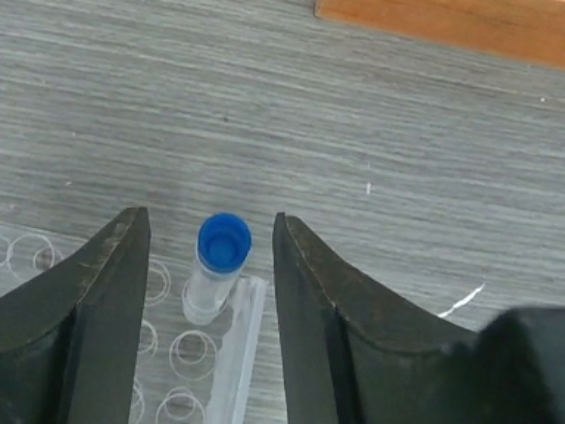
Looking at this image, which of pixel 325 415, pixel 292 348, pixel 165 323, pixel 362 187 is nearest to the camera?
pixel 325 415

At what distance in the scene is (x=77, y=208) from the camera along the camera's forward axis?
210 millimetres

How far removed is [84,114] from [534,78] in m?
0.189

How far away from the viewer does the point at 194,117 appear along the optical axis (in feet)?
0.734

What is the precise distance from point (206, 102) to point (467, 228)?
115mm

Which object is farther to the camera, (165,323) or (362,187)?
(362,187)

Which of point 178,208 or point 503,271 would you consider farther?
point 503,271

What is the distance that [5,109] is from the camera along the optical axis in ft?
0.689

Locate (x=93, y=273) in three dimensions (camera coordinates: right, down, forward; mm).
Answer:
(-33, 11, 98)

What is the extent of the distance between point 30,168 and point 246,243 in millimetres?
118

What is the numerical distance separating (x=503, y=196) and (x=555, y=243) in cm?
2.7

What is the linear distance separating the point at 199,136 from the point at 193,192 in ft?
0.074

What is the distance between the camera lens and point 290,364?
118 mm

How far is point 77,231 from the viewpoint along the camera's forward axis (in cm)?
20.9

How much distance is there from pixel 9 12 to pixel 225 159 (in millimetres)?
106

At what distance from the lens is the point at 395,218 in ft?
0.764

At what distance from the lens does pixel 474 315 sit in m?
0.233

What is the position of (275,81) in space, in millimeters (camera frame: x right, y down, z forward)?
(-3, -53, 232)

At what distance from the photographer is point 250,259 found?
0.723ft

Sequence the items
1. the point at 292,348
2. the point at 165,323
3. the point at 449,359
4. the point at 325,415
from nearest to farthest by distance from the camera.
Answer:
the point at 449,359 → the point at 325,415 → the point at 292,348 → the point at 165,323

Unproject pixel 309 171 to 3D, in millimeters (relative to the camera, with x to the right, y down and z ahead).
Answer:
(10, -16, 229)

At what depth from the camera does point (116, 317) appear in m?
0.103

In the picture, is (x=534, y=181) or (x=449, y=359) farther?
(x=534, y=181)
